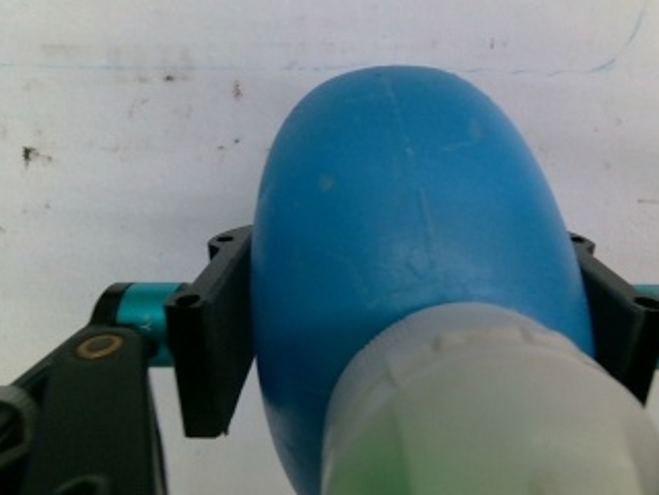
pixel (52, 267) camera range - 22.8 cm
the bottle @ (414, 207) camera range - 7.7 cm
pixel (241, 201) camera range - 22.3 cm
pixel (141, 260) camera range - 22.8 cm
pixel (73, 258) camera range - 22.8 cm
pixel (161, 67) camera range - 21.3 cm
